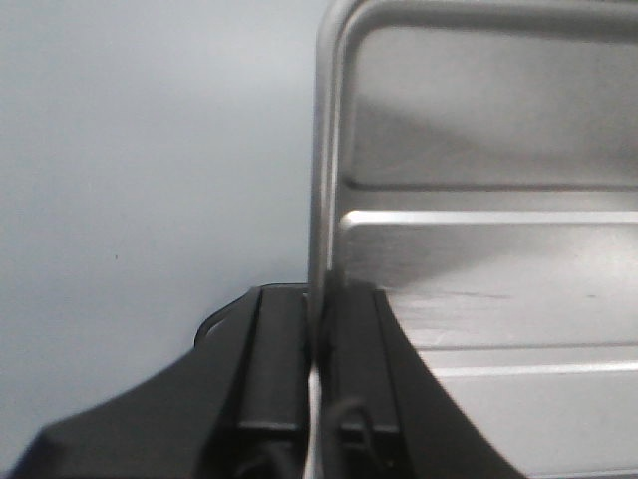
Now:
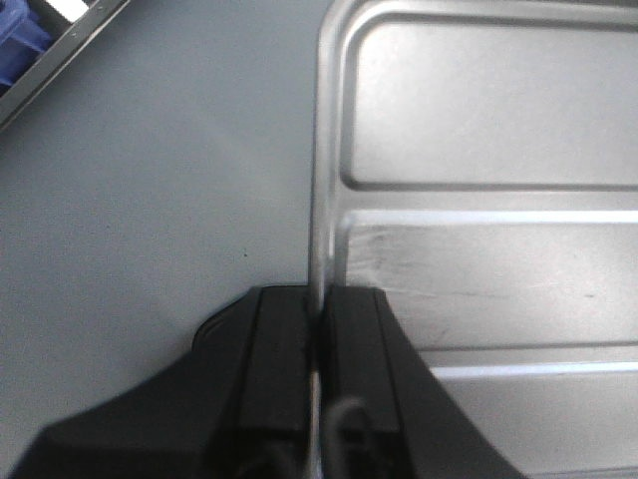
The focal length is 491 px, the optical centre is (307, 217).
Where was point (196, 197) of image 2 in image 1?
[197, 195]
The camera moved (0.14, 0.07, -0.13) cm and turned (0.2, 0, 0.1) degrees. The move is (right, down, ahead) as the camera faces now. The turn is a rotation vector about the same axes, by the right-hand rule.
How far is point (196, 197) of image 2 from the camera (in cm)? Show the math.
Same point in image 1: (197, 195)
Lens distortion: small
Without the rotation = (197, 195) rotated by (-0.2, 0, -0.1) degrees = (197, 197)
Parallax in x = 197 - 196 = 1 px, too small to triangulate
Estimated depth ≈ 92.8 cm
